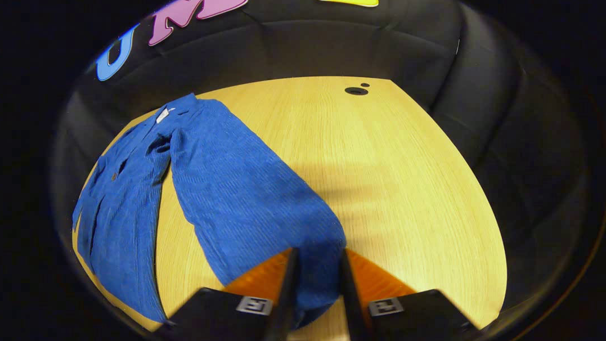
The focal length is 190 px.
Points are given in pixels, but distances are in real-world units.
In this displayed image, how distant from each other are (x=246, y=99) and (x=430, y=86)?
55.2 cm

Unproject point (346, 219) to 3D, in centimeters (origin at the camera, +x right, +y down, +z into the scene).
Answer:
(4.1, 5.2, 16.0)

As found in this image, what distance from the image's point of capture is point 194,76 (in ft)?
1.409

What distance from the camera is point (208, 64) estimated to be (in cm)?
39.8

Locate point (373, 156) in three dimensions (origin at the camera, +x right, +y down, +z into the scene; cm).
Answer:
(8.9, -2.1, 21.3)

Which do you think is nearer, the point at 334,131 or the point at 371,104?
the point at 334,131

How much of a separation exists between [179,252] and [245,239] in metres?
0.090

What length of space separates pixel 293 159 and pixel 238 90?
1.260 ft

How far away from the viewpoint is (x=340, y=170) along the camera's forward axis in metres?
0.202

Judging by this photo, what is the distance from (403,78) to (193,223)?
62.2cm

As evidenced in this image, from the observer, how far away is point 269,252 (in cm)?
14.1

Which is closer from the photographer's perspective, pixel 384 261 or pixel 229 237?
pixel 384 261

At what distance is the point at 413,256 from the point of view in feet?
0.407

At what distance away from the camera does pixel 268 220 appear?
0.162m

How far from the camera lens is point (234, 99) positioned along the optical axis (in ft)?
1.312

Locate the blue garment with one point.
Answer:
(117, 213)

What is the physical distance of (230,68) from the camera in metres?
0.427

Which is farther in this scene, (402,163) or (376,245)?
(402,163)

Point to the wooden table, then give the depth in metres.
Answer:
[399, 174], 0.191 metres
